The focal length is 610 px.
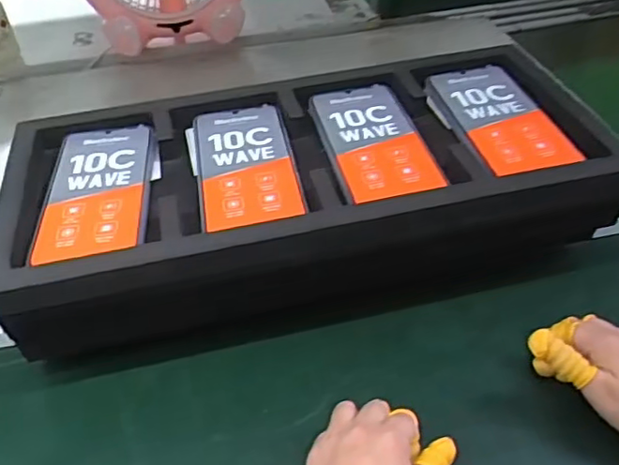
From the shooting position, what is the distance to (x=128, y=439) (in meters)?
0.447

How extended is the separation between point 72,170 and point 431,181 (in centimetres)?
29.2

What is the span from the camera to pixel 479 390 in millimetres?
462

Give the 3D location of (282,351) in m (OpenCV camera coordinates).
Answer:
(-0.022, 0.096, 0.496)

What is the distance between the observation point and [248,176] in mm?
489

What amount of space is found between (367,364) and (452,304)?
88 millimetres

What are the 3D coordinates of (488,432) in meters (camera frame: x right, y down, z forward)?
(0.130, 0.145, 0.446)

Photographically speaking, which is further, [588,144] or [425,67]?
[425,67]

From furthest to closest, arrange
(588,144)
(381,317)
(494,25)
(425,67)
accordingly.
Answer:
(494,25) → (425,67) → (381,317) → (588,144)

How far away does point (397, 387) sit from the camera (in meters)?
0.475

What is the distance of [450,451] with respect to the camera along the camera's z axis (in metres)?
0.401

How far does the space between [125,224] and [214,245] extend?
8.5 centimetres

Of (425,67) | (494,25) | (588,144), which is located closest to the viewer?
(588,144)

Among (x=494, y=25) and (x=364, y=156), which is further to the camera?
(x=494, y=25)

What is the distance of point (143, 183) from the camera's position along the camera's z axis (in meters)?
0.491

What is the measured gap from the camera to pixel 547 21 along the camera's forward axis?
898 millimetres

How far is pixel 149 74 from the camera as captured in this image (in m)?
0.842

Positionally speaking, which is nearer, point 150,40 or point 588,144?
point 588,144

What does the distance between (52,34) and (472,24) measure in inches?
24.63

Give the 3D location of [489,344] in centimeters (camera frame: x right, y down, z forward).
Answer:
(14.1, 8.8, 48.2)

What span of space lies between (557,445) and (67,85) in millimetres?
714

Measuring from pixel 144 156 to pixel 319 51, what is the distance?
0.394 meters

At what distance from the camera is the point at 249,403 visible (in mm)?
467
